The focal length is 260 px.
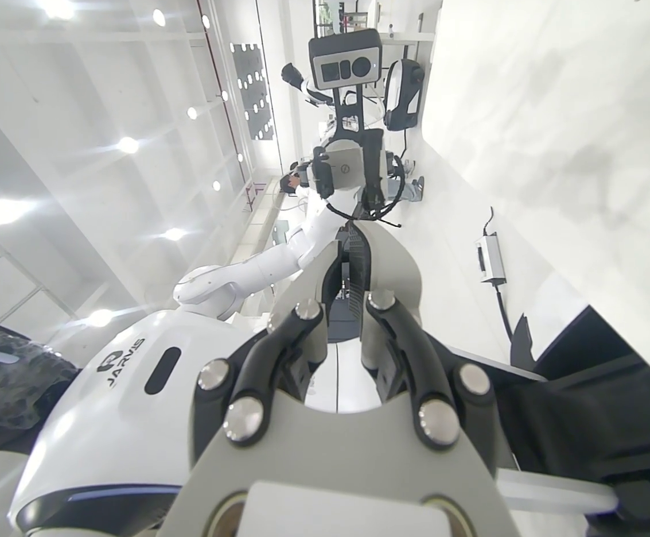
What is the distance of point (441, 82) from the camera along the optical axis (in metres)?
0.473

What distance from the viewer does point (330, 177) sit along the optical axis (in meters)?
0.249

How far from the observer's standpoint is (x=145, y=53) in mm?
4710

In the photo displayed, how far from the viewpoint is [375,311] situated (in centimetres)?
8.7

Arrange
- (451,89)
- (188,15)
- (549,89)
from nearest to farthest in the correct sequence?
1. (549,89)
2. (451,89)
3. (188,15)

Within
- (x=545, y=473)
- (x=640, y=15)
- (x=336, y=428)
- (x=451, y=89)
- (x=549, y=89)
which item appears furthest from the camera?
(x=545, y=473)

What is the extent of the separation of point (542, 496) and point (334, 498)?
60.0cm

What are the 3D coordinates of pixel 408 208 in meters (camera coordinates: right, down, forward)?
(1.098, -0.797, 3.168)

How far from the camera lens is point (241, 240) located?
714.3cm

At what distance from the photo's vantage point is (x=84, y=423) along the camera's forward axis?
385 mm

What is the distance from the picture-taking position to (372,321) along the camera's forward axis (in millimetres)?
88

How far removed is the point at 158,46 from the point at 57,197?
11.904 feet

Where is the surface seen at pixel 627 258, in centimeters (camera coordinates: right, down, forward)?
(22.1, -0.8, 17.1)

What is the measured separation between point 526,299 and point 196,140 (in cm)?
696.2

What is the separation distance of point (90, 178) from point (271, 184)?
426.7cm

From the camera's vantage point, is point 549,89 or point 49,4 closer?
point 549,89

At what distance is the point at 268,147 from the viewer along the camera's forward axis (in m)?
7.298

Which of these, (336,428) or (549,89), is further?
(549,89)

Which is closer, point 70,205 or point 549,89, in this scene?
point 549,89

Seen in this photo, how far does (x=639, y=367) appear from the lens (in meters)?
0.471

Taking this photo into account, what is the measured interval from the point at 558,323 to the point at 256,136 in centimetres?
817.4

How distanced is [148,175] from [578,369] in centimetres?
625.0

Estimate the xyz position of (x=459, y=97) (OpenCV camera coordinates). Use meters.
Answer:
(0.239, -0.302, 0.400)
